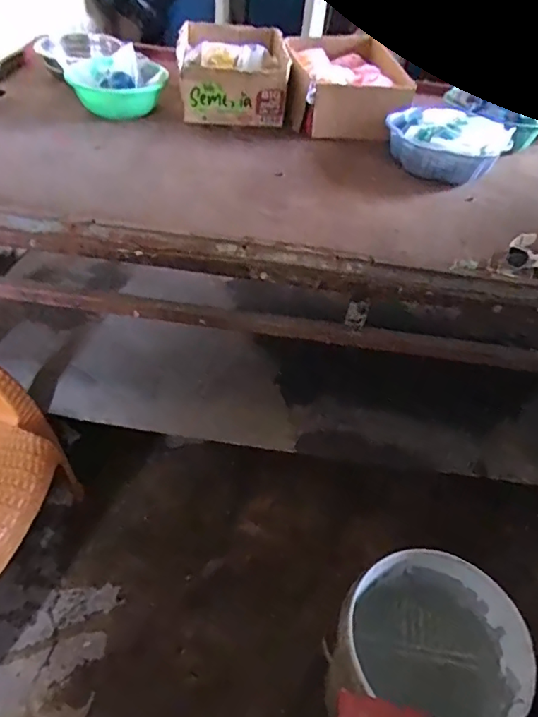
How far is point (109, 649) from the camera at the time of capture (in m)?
1.158

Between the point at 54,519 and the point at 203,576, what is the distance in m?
0.407

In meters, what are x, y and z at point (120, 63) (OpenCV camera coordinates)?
(-0.357, -0.710, 1.285)

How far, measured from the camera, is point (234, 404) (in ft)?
4.451

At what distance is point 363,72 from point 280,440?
924mm

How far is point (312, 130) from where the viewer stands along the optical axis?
127.5cm

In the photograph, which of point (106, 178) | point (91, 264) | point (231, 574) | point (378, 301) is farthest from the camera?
point (91, 264)

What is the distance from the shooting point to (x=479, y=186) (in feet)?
3.775

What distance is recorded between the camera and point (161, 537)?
4.311ft

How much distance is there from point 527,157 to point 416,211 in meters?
0.460

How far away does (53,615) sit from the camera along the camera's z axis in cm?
116.0

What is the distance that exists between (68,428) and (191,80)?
94.9 centimetres

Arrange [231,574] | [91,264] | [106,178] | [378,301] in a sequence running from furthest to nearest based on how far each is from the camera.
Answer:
[91,264]
[231,574]
[106,178]
[378,301]

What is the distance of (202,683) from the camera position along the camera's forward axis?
1128mm

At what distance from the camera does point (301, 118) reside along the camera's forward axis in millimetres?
1296

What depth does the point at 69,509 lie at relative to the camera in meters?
1.347

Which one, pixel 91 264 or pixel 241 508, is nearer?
pixel 241 508

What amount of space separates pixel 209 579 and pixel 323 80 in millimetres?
1204

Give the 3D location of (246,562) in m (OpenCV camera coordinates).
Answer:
(-0.053, 0.486, 1.271)

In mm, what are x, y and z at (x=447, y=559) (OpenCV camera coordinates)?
(337, 379, 1006)

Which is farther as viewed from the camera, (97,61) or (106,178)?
(97,61)

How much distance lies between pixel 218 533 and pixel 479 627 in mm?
600

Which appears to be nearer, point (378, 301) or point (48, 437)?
point (378, 301)
